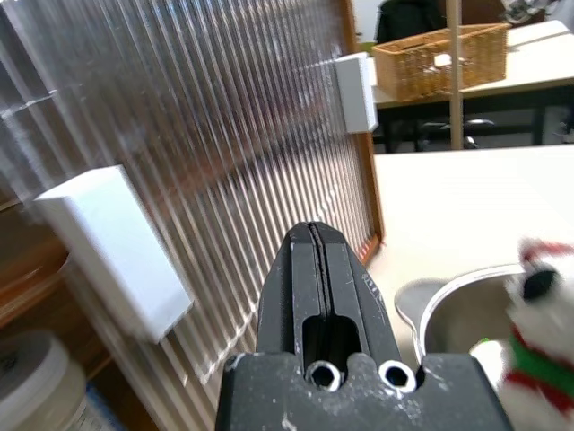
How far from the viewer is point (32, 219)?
0.12 m

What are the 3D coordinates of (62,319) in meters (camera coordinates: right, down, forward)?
(-0.090, 0.041, 0.139)

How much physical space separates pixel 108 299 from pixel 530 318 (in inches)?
6.83

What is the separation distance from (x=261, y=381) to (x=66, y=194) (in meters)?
0.09

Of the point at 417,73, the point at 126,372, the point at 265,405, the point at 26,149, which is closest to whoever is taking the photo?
the point at 265,405

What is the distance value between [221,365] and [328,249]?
0.13 m

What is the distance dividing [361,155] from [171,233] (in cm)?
22.0

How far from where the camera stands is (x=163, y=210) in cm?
15.2

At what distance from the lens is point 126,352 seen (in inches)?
5.47

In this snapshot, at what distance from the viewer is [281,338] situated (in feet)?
0.21

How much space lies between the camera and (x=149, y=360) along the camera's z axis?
5.84 inches

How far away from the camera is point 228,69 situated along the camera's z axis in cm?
18.5

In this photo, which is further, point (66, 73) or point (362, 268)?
point (66, 73)

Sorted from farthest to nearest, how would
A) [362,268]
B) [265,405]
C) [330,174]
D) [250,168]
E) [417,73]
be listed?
[417,73]
[330,174]
[250,168]
[362,268]
[265,405]

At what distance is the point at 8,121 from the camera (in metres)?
0.11

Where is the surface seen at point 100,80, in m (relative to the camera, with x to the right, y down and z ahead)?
(-0.070, -0.051, 0.130)

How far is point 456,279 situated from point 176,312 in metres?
0.19

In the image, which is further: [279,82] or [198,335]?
[279,82]

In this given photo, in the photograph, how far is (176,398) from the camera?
16.1 centimetres

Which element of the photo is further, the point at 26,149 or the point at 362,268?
the point at 26,149

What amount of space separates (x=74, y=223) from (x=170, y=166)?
0.183ft

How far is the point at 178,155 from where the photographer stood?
6.27 inches

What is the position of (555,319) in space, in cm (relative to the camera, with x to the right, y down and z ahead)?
(11.0, 4.2, 14.0)
